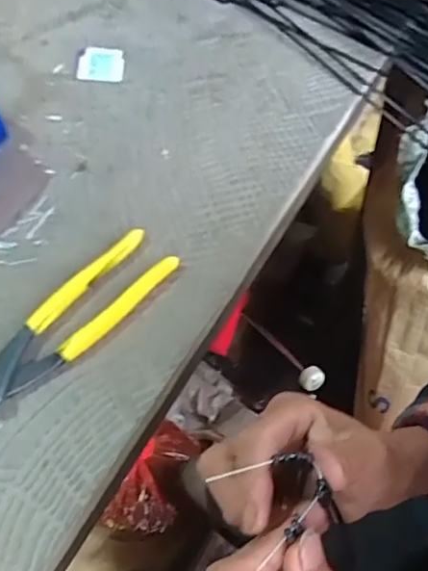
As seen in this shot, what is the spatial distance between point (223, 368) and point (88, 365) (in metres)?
0.889

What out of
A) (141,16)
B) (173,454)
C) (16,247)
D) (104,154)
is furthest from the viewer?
(173,454)

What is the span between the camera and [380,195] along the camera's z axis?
0.701 meters

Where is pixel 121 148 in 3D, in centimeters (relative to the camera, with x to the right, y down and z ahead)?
(-7.1, -10.1, 49.8)

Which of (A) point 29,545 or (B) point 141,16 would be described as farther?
(B) point 141,16

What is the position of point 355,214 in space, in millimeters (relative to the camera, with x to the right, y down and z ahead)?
(287, -130, 1145)

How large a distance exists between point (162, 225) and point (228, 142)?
9.8 centimetres

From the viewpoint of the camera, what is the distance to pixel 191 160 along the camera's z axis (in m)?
0.486

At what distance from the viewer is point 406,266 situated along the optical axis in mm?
678

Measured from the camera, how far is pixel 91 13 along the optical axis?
59.3 cm

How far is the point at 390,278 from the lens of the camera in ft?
2.274

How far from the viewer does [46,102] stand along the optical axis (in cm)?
53.7

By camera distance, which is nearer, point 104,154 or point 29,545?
point 29,545

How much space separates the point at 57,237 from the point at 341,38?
0.308m

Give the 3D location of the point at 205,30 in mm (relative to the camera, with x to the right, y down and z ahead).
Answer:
(-3, -215, 570)

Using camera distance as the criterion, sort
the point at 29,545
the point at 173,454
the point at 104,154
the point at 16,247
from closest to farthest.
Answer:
the point at 29,545 < the point at 16,247 < the point at 104,154 < the point at 173,454

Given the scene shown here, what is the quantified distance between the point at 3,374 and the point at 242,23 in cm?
38.4

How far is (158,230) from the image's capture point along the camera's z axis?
444 millimetres

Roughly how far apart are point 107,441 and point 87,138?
265mm

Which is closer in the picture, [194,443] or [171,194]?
[171,194]

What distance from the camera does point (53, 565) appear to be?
0.314 meters

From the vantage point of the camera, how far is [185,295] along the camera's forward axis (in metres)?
0.409

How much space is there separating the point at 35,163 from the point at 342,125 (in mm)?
251
